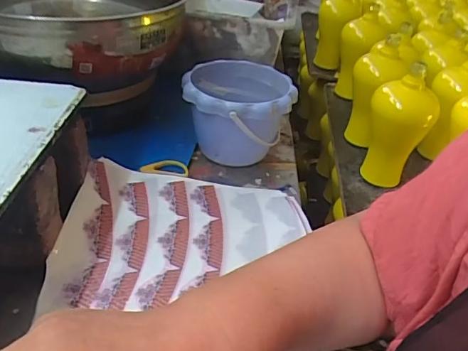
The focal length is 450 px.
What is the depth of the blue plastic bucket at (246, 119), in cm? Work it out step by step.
Edges: (182, 97), (297, 97)
Actual size ≈ 16.9 cm
Apparent size = 297 − 182 = 115 px
Distance from the camera = focal length × actual size / apparent size = 450 × 16.9 / 115 = 66.1 cm
